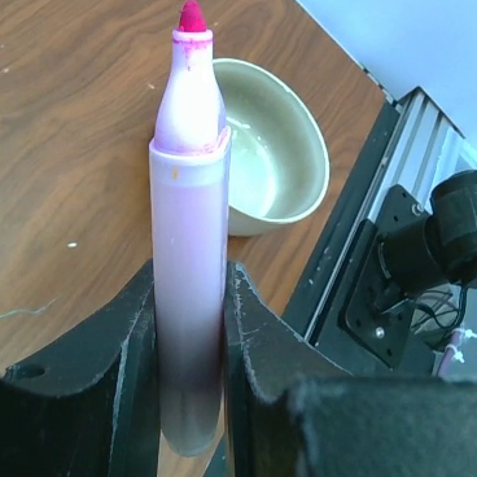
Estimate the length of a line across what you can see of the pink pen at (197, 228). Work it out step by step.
Real size ≈ 1.5 cm
Edges: (152, 228), (226, 228)
Size in the image = 226 − 152 = 74 px
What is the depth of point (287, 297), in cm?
42.2
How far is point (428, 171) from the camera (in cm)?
61.8
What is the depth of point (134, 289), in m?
0.116
